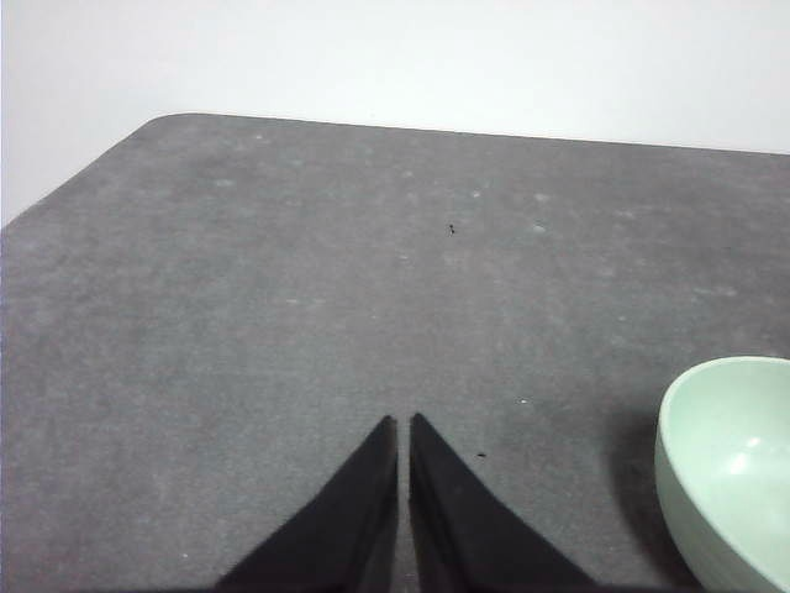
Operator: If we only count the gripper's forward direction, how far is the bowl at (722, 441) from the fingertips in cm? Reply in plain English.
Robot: 11.4 centimeters forward.
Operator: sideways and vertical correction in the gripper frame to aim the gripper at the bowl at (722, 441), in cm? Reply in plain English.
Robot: The gripper should go 14.5 centimeters right and 8.2 centimeters down.
